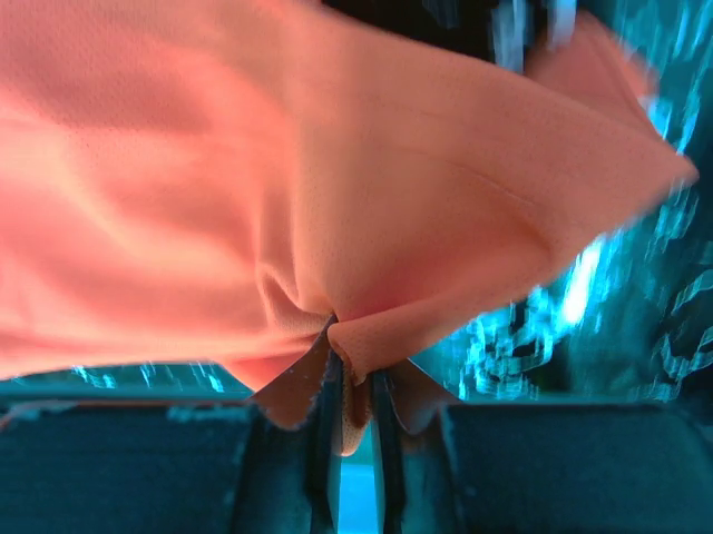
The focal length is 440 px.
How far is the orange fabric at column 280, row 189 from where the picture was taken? 15.8 cm.
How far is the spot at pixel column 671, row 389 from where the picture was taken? 27.5 cm.
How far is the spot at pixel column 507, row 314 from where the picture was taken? 23.7 cm.
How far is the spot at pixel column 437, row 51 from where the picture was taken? 12.5 cm.
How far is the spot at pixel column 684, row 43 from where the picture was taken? 13.1 cm.
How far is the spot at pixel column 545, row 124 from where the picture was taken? 12.8 cm.
